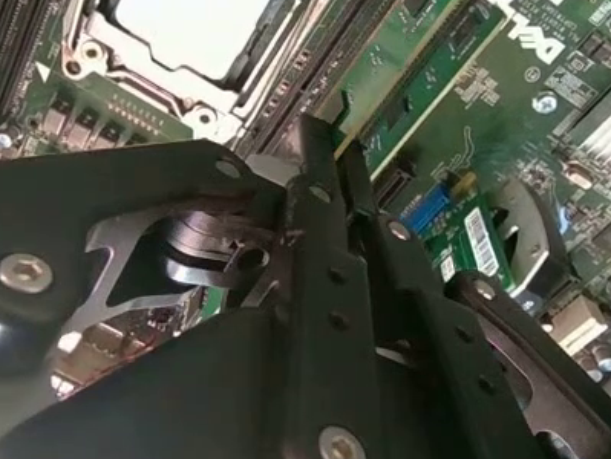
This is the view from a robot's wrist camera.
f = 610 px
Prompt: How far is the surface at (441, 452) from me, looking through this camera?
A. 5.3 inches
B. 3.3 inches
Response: B.

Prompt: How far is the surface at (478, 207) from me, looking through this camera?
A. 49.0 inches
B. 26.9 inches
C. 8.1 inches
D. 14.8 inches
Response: C.

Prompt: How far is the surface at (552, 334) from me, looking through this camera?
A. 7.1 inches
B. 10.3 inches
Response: B.

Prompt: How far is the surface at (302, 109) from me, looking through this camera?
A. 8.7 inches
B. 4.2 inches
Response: A.

